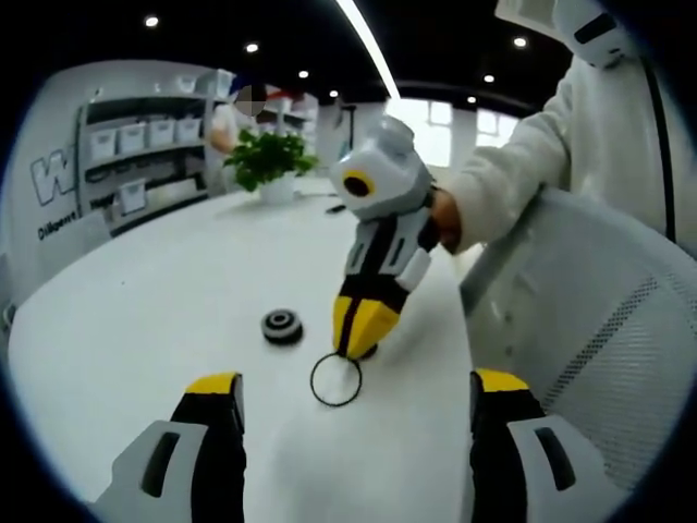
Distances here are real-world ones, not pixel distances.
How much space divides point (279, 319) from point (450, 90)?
533.4 cm

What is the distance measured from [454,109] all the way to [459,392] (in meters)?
5.369

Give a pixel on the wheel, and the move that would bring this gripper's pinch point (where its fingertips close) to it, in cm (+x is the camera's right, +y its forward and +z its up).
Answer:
(281, 325), offset (-7.5, 10.2, 0.1)

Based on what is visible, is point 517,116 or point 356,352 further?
point 517,116

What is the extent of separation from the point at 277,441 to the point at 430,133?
5.190 m

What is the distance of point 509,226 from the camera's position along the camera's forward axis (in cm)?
23.5

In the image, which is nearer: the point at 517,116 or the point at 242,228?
the point at 242,228

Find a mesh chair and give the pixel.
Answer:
[610, 316]

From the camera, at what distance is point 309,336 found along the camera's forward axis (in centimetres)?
23.4

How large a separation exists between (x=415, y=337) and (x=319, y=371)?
0.352ft

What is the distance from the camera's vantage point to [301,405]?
159mm

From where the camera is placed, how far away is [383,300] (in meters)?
0.168

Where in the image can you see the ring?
(335,379)

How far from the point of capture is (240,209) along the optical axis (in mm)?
789

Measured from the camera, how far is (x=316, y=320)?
0.844 ft

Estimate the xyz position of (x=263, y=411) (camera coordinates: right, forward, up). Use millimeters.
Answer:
(-72, 149, -115)

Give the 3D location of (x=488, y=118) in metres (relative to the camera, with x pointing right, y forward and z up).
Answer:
(2.899, 3.561, 3.198)

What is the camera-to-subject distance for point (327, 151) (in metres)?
4.463

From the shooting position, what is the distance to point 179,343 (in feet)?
0.648
